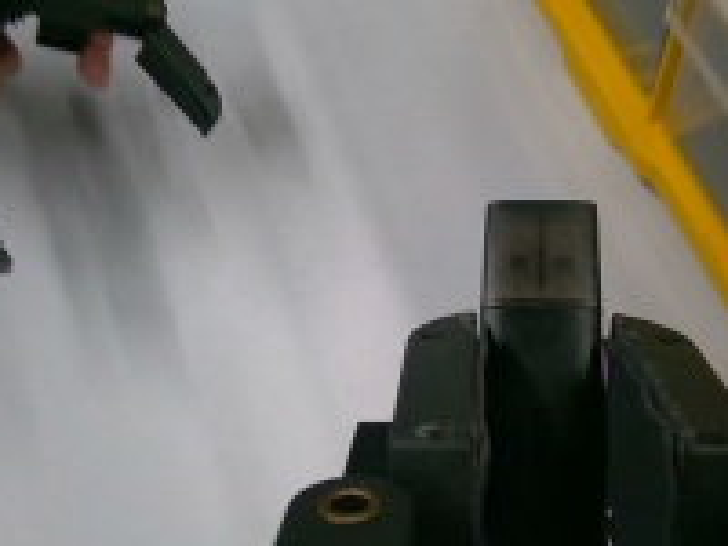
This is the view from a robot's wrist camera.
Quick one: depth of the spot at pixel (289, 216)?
367 millimeters
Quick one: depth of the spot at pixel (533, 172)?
360 millimeters
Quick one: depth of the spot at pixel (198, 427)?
325 millimeters
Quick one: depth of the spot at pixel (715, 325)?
313 millimeters
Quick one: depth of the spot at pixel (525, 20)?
404 millimeters
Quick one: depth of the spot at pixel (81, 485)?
320 millimeters
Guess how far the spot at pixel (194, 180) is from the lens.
383 millimeters
